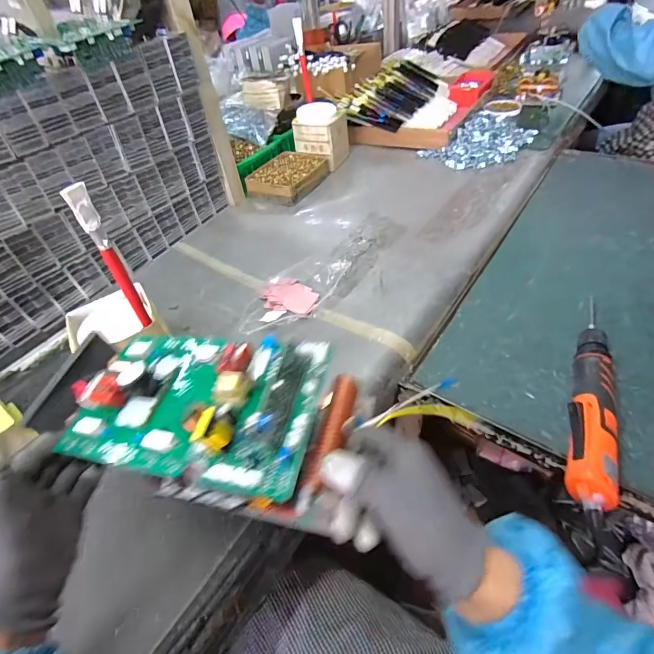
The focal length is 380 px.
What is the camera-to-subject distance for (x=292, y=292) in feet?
2.146

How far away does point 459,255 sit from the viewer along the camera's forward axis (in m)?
0.685

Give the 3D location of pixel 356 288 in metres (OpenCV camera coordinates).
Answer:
(0.051, -0.065, 0.648)

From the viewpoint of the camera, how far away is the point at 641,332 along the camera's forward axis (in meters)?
0.523

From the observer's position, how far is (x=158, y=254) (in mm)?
817

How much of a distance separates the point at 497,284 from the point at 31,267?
785 mm

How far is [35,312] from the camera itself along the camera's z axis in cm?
67.2

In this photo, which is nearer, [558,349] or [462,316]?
[558,349]

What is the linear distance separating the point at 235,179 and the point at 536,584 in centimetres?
90.8

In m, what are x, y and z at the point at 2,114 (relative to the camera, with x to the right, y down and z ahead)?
(-0.465, -0.304, 0.542)

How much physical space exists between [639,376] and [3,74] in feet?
3.010

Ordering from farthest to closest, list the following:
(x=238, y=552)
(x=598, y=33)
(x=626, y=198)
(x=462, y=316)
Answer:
1. (x=598, y=33)
2. (x=626, y=198)
3. (x=462, y=316)
4. (x=238, y=552)

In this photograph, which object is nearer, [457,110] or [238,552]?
[238,552]

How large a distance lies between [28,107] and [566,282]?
2.866ft

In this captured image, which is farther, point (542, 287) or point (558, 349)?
point (542, 287)

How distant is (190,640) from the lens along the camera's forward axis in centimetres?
35.2

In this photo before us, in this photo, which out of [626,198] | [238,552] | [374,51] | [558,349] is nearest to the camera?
[238,552]

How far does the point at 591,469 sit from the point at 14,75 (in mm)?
846

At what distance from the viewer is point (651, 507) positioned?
38.8 cm

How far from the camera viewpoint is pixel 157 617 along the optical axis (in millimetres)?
369

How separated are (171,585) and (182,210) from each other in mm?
705

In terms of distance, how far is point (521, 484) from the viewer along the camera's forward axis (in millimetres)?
717

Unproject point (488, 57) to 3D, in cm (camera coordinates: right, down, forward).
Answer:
(63.9, -106.4, 149.6)
